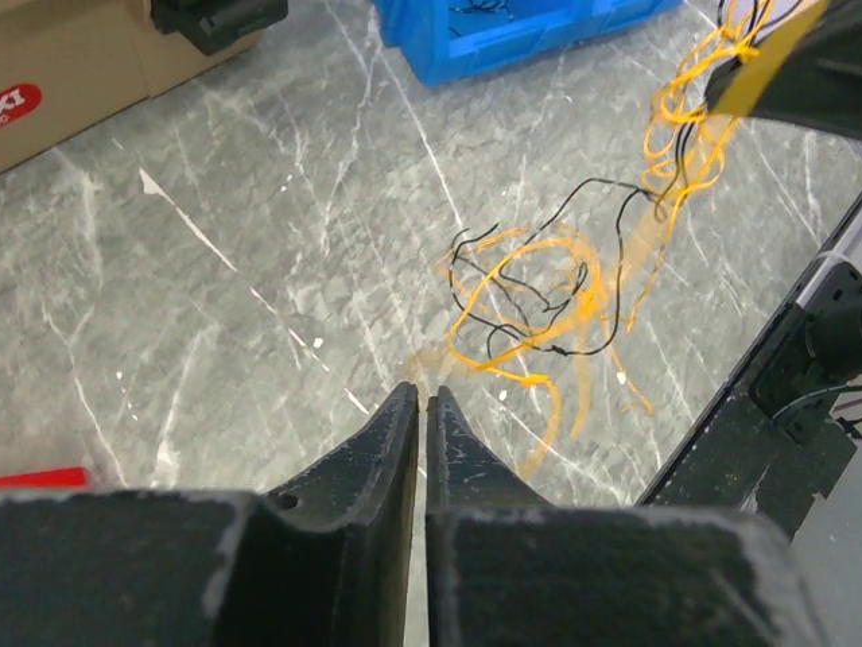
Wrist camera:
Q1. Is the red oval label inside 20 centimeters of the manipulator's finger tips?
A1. Nope

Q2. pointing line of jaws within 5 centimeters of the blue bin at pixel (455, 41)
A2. Nope

